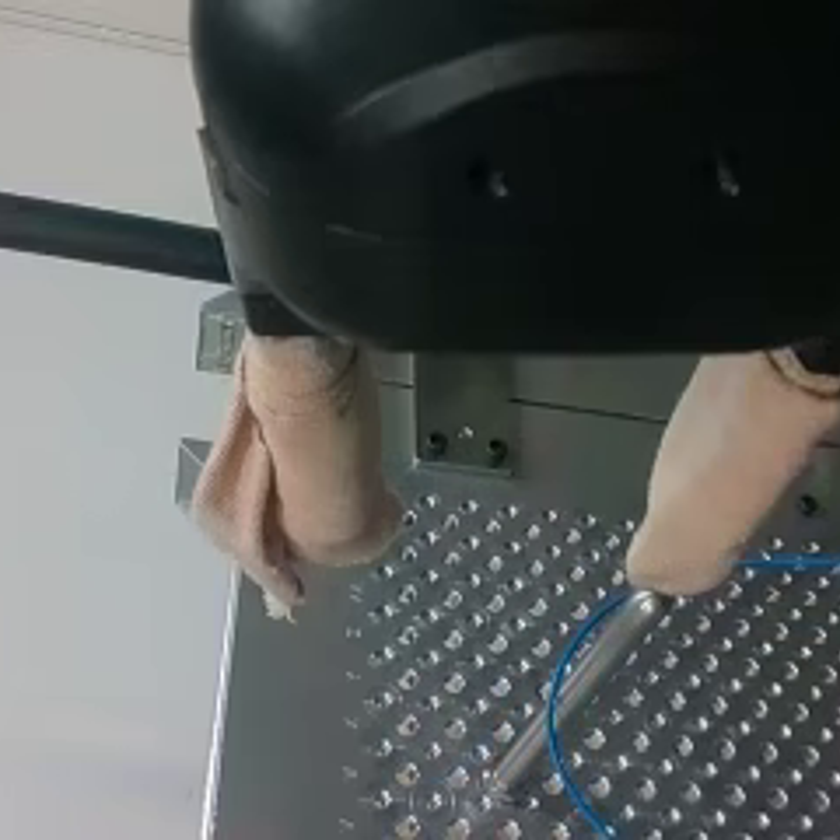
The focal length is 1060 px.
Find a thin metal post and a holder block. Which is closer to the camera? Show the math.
Thin metal post: pixel (568, 698), depth ~ 35.4 cm
Holder block: pixel (463, 411), depth ~ 53.0 cm
Comparison: 35.4 < 53.0
Closer: thin metal post
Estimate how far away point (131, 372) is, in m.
0.548
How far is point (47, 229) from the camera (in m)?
0.578
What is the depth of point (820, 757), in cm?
47.1
